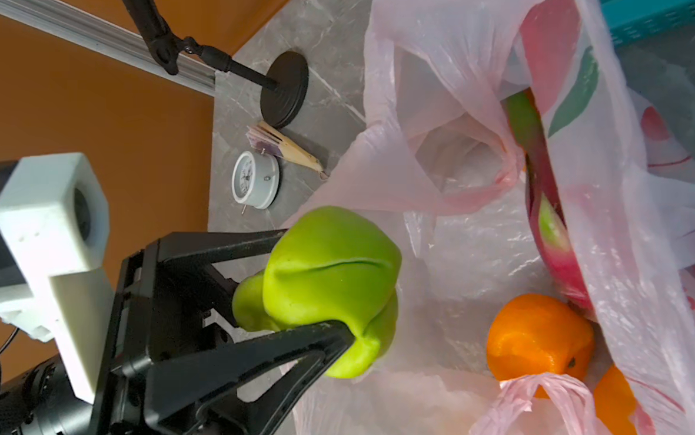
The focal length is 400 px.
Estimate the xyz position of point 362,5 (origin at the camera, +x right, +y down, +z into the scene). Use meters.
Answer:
(0.016, -0.269, 0.565)

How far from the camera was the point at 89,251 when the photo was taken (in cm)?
12.1

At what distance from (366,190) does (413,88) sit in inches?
2.59

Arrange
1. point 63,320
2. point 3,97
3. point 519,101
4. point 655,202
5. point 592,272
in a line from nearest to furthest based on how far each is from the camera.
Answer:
1. point 63,320
2. point 655,202
3. point 592,272
4. point 519,101
5. point 3,97

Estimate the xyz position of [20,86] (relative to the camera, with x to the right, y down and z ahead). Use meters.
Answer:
(-0.576, -0.216, 0.644)

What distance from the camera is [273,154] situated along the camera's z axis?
0.655 metres

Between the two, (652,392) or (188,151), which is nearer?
(652,392)

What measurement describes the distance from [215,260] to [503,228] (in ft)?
0.924

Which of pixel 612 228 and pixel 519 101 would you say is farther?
pixel 519 101

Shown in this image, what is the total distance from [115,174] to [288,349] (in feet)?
2.423

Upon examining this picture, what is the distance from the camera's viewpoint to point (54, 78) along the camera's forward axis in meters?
0.685

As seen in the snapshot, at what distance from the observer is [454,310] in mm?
401

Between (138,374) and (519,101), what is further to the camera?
(519,101)

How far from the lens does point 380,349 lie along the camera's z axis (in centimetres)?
16.7

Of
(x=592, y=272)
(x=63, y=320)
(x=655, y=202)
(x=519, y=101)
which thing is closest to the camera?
(x=63, y=320)

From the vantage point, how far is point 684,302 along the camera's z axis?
167mm

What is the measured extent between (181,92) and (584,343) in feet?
2.827

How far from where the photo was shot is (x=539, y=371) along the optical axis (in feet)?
0.927

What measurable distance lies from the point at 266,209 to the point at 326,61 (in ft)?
0.772

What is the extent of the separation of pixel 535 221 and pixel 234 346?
0.215 metres

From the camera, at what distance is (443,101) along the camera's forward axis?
0.276 metres

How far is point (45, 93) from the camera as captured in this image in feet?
2.199

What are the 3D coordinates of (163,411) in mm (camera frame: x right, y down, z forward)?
(-65, 64, 129)
